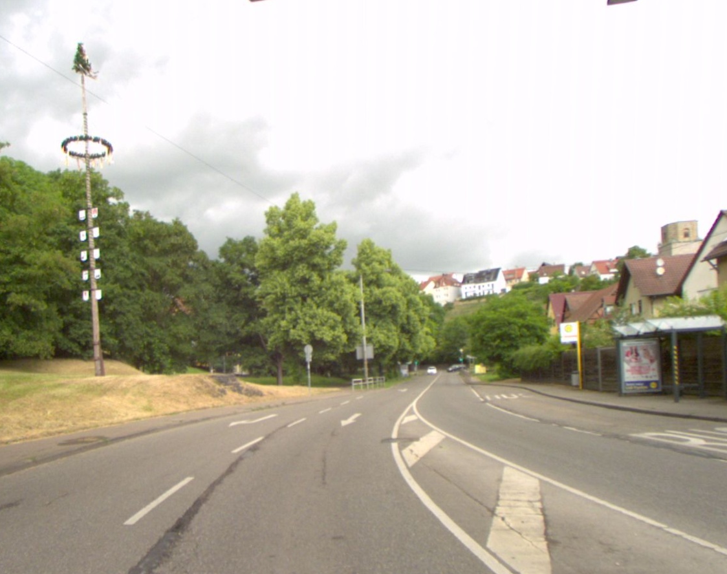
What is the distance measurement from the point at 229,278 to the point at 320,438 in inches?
1998

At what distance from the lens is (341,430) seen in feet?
54.8

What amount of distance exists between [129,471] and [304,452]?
12.5 feet

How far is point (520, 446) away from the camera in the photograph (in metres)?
12.9

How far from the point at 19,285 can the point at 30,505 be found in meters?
32.7

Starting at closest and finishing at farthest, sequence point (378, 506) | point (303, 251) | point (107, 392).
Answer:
point (378, 506)
point (107, 392)
point (303, 251)

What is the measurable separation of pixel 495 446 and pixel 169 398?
15.9 meters

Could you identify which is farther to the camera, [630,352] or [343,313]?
[343,313]

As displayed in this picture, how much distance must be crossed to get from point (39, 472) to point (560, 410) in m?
17.7

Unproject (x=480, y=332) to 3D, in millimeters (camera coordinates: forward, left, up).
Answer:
(52791, -9410, -4045)

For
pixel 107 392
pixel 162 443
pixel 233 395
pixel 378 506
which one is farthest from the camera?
pixel 233 395

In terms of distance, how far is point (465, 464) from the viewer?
10.5 meters

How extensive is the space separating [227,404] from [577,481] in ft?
67.4

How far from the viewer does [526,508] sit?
7238mm

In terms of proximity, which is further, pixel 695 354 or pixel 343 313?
pixel 343 313

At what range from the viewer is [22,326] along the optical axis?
37406 mm

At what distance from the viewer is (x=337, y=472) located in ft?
31.7

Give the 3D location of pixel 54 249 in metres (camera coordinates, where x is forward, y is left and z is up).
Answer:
(41.88, 23.36, 3.07)

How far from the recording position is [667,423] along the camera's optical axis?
16.6 m

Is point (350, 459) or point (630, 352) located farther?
point (630, 352)

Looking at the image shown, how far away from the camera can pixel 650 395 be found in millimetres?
25190

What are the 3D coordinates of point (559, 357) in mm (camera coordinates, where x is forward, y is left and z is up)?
(38299, -11421, -4501)

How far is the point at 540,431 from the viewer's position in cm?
1594
